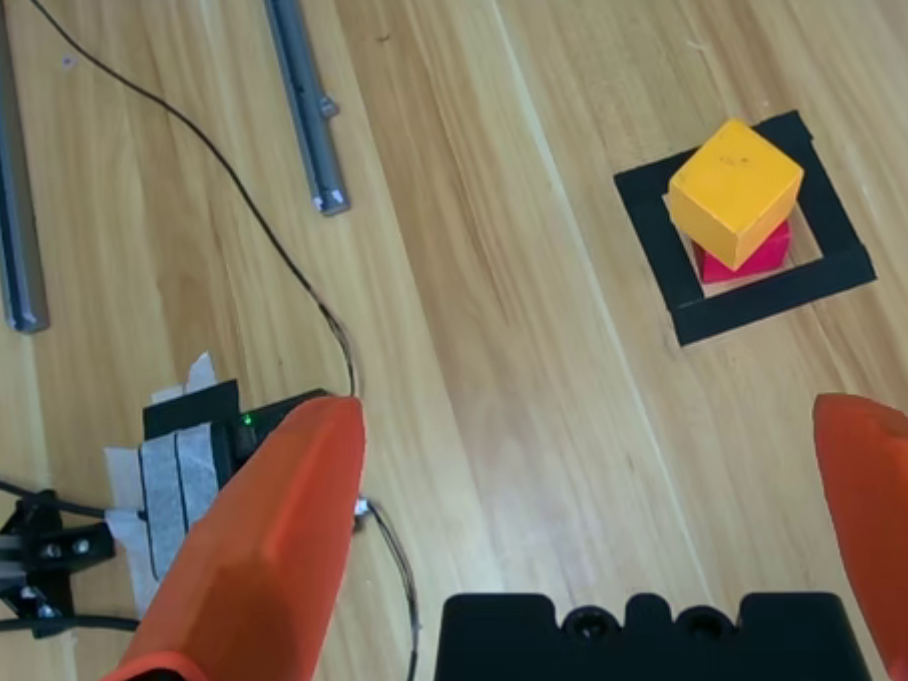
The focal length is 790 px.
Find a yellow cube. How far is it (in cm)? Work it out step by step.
Pixel: (734, 191)
Opposite edges: (691, 237), (775, 148)
Size in the image = √((775 - 691)² + (237 - 148)²) = 122 px
Actual size ≈ 5.1 cm
Depth = focal length · actual size / size in the image = 790 · 5.1 / 122 = 33.0 cm
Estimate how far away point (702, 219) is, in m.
0.330
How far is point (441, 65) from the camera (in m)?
0.452
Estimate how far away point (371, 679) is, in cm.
37.4
